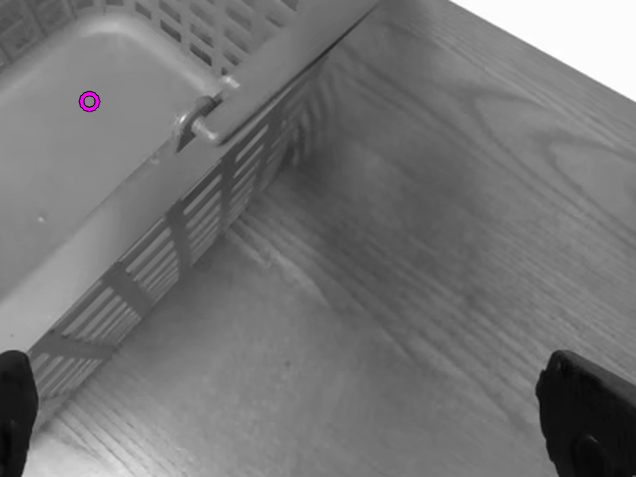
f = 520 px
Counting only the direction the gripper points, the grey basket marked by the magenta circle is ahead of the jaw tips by 364mm.
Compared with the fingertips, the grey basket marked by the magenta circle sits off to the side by 167mm to the left.
